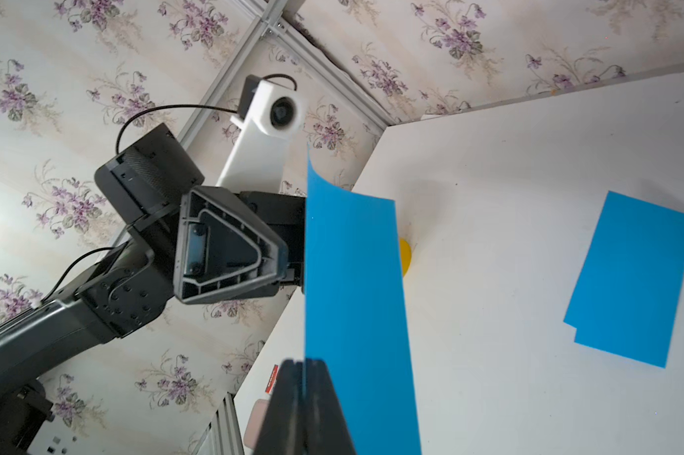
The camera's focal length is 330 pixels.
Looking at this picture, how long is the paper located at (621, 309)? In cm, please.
12.2 centimetres
